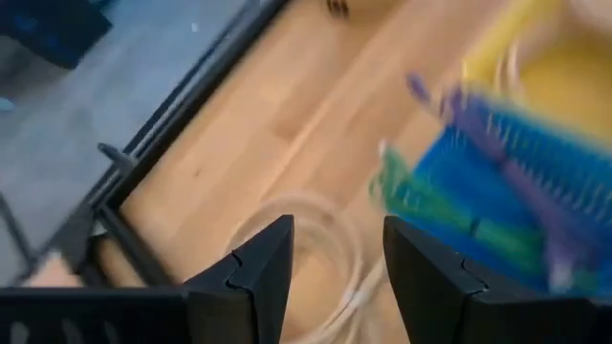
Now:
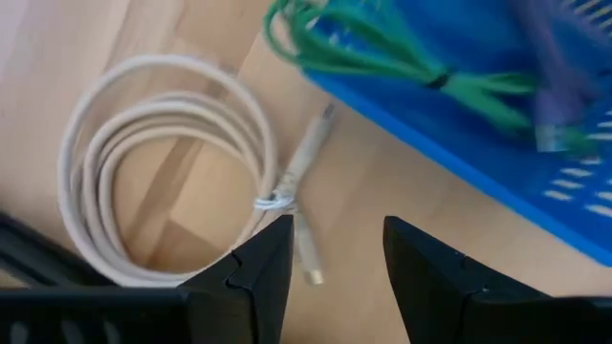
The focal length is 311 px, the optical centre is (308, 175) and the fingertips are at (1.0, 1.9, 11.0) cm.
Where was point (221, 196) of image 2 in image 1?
[317, 289]
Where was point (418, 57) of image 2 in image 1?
[455, 210]
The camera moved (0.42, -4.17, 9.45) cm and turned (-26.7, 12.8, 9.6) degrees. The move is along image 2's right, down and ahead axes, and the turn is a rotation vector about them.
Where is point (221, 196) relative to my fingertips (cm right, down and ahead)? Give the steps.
In image 1: (317, 289)
Lens distortion: small
Without the rotation = (317, 289) rotated by (26.7, -12.8, -9.6) degrees = (253, 143)
Shift in y = 143 - 196 = -53 px
Pixels from centre = 143 - 175 = -32 px
Depth = (focal length * move down - pixels from centre * move ahead) / shift = (311 * (-4.17) - (-32) * 9.45) / (-53) = (-1296.87 - (-302.4)) / (-53) = -994.47 / (-53) = 18.8 cm
Right of the camera = (x - centre x) * depth / focal length = (221 - 308) * 18.8 / 311 = -5.3 cm
Down from the camera = (y - centre y) * depth / focal length = (196 - 175) * 18.8 / 311 = 1.3 cm
Offset = (right, down, depth) - fingertips = (-5.3, 1.3, 18.8) - (1.0, 1.9, 11.0) = (-6.3, -0.6, 7.8) cm
Between the fingers? no
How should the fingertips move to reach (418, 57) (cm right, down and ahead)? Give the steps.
In image 1: (455, 210)
Lens distortion: small
Without the rotation = (455, 210) rotated by (26.7, -12.8, -9.6) degrees = (375, 43)
Shift in x = 375 - 418 = -43 px
Pixels from centre = 375 - 308 = 67 px
Depth = (focal length * move right - pixels from centre * move ahead) / shift = (311 * 0.42 - 67 * 9.45) / (-43) = (130.62 - 633.15) / (-43) = -502.53 / (-43) = 11.7 cm
Right of the camera = (x - centre x) * depth / focal length = (418 - 308) * 11.7 / 311 = 4.1 cm
Down from the camera = (y - centre y) * depth / focal length = (57 - 175) * 11.7 / 311 = -4.4 cm
Offset = (right, down, depth) - fingertips = (4.1, -4.4, 11.7) - (1.0, 1.9, 11.0) = (3.1, -6.3, 0.7) cm
Between the fingers? no
